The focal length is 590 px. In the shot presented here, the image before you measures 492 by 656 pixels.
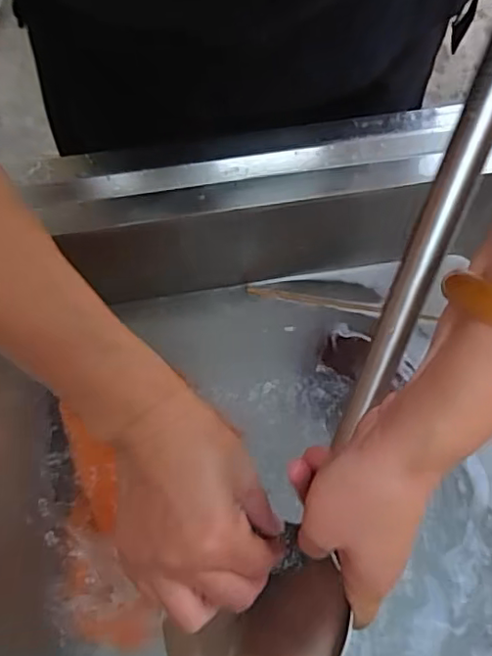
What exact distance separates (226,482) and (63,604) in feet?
0.927

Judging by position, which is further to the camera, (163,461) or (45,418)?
(45,418)

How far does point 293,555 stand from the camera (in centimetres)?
35.5

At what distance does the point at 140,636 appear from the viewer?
494 millimetres

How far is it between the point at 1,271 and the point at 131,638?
13.77 inches

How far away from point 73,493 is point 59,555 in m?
0.052

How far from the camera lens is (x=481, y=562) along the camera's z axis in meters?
0.517

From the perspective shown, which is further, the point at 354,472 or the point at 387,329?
the point at 387,329

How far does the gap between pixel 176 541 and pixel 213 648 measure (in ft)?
0.338

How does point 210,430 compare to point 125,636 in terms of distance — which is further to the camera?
point 125,636

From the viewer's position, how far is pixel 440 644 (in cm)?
49.4

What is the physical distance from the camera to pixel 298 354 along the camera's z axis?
1.933ft

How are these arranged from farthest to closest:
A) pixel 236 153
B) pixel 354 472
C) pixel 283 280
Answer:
pixel 283 280
pixel 236 153
pixel 354 472

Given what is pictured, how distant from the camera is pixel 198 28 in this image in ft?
1.167

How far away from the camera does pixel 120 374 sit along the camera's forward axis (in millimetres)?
305

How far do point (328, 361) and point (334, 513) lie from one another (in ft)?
0.981

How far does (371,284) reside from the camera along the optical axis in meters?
0.606

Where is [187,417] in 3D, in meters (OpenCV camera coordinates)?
(-0.031, 0.048, 0.318)

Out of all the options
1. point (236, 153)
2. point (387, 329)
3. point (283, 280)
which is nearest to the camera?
point (387, 329)

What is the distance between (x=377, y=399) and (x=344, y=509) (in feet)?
0.209

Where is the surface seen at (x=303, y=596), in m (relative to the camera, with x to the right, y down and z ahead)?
(0.034, 0.156, 0.347)

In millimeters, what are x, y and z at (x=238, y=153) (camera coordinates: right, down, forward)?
(-6, -142, 474)

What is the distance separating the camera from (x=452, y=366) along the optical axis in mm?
267
